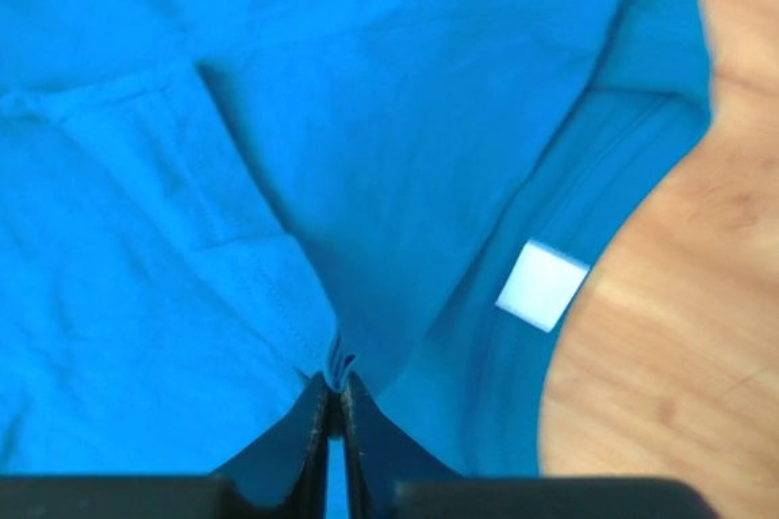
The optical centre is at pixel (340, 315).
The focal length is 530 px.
1. What are the camera-frame x, y, z coordinates of the small white label, in cm? The axes are x right, y up, z backward.
[7.4, 1.4, -18.9]
